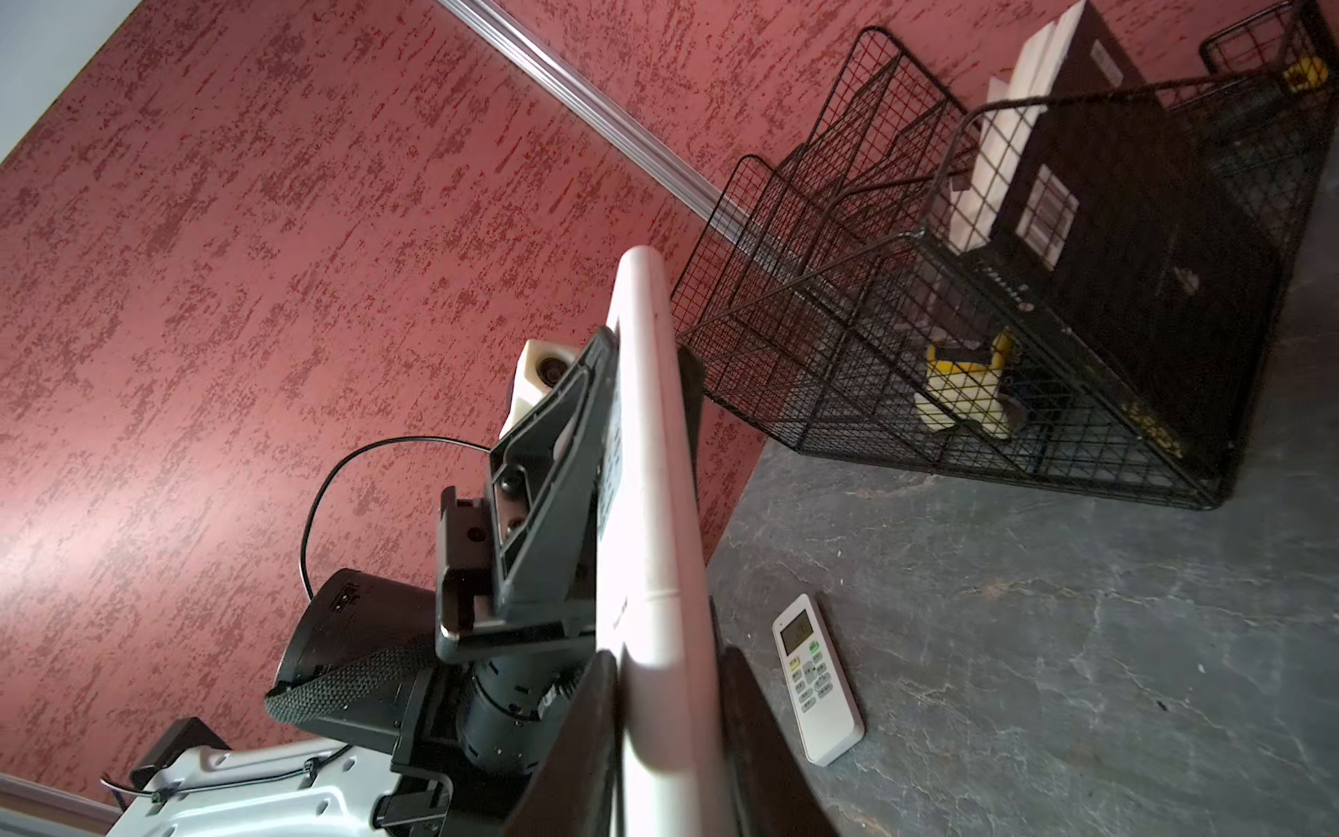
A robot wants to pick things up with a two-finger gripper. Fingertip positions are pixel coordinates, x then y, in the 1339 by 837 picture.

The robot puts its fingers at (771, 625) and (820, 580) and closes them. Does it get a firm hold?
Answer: No

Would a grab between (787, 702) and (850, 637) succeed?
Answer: Yes

